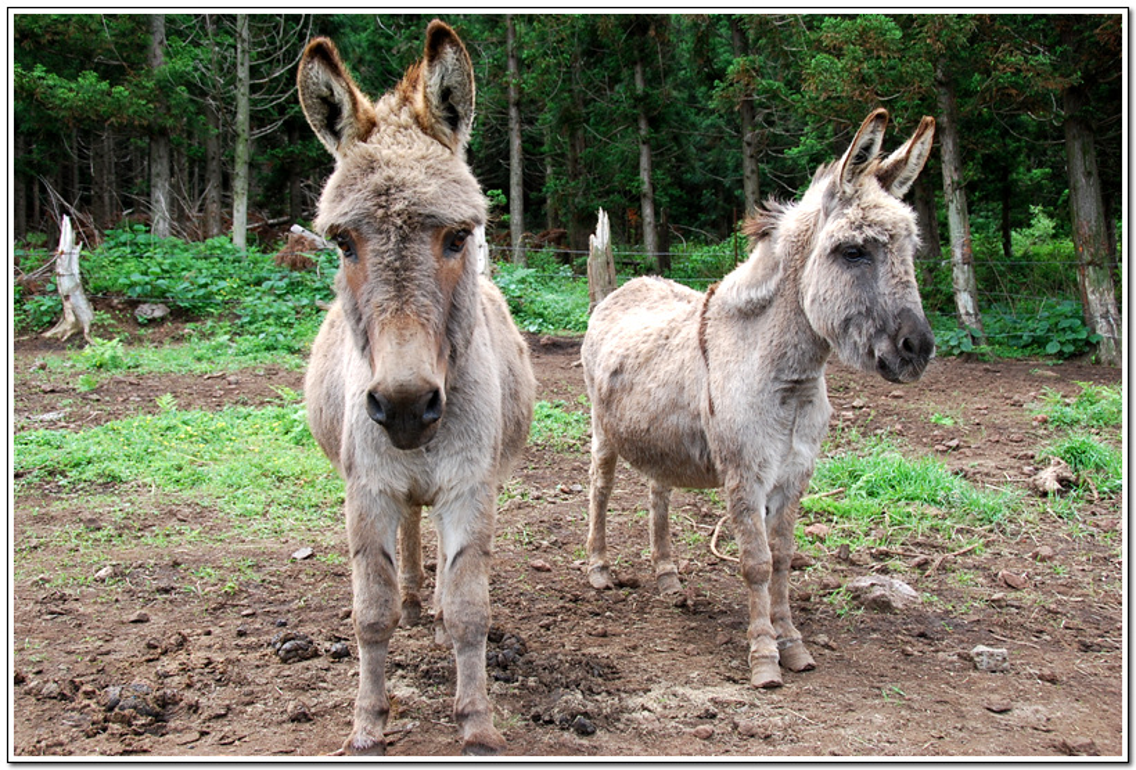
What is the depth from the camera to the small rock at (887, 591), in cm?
437.9
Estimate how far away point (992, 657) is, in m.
3.613
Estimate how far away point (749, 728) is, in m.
3.029
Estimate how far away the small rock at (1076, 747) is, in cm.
287.5
